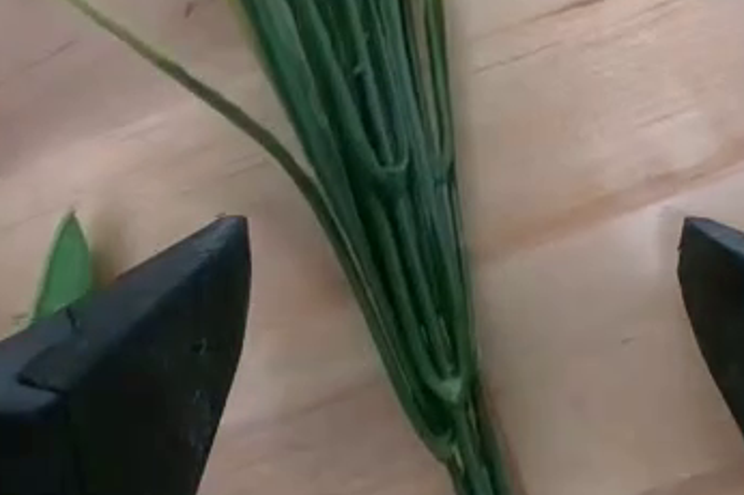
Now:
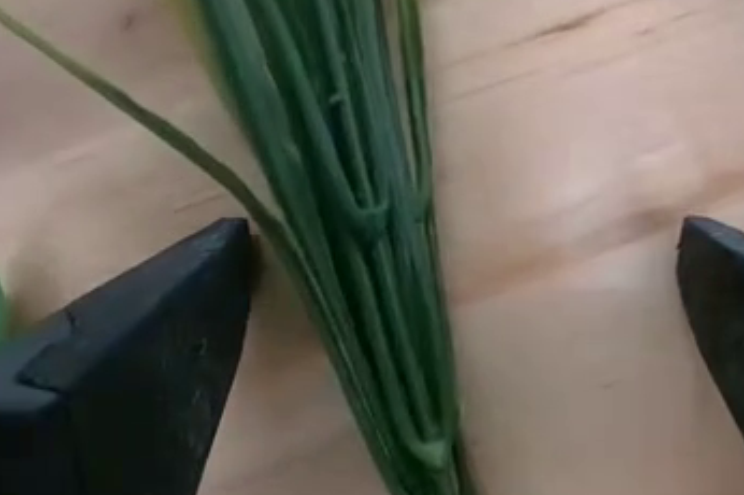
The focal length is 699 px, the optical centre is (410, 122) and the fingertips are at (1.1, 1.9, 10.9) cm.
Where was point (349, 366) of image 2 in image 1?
[378, 306]
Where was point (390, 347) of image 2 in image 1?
[411, 295]
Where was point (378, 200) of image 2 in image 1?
[398, 161]
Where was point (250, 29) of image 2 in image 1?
[284, 11]
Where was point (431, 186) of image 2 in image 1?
[453, 149]
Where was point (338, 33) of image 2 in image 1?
[361, 12]
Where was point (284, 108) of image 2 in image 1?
[314, 81]
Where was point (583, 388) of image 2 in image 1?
[602, 340]
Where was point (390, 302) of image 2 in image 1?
[411, 254]
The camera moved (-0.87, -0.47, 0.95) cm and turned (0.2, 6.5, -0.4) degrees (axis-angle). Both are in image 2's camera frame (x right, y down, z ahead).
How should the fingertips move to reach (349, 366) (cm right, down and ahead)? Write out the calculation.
In image 1: (378, 306)
Lens distortion: small
Corrected for the turn = (378, 306) rotated by (-0.2, -6.5, 0.4) degrees = (296, 310)
Shift in y = 310 − 366 = -56 px
Pixels from centre = 310 − 122 = 188 px
Depth = (focal length × move down − pixels from centre × move ahead) / shift = (699 × (-0.47) − 188 × 0.95) / (-56) = (-328.53 − 178.6) / (-56) = -507.13 / (-56) = 9.1 cm
Right of the camera = (x − centre x) × depth / focal length = (349 − 410) × 9.1 / 699 = -0.8 cm
Down from the camera = (y − centre y) × depth / focal length = (366 − 122) × 9.1 / 699 = 3.2 cm
Offset = (right, down, depth) − fingertips = (-0.8, 3.2, 9.1) − (1.1, 1.9, 10.9) = (-1.9, 1.3, -1.8) cm
Between the fingers? yes
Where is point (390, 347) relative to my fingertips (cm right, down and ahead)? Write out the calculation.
In image 1: (411, 295)
Lens distortion: small
Corrected for the turn = (411, 295) rotated by (-0.2, -6.5, 0.4) degrees = (330, 298)
Shift in x = 330 − 390 = -60 px
Pixels from centre = 330 − 410 = -80 px
Depth = (focal length × move right − pixels from centre × move ahead) / shift = (699 × (-0.87) − (-80) × 0.95) / (-60) = (-608.13 − (-76)) / (-60) = -532.13 / (-60) = 8.9 cm
Right of the camera = (x − centre x) × depth / focal length = (390 − 410) × 8.9 / 699 = -0.3 cm
Down from the camera = (y − centre y) × depth / focal length = (347 − 122) × 8.9 / 699 = 2.9 cm
Offset = (right, down, depth) − fingertips = (-0.3, 2.9, 8.9) − (1.1, 1.9, 10.9) = (-1.4, 1.0, -2.0) cm
Between the fingers? yes
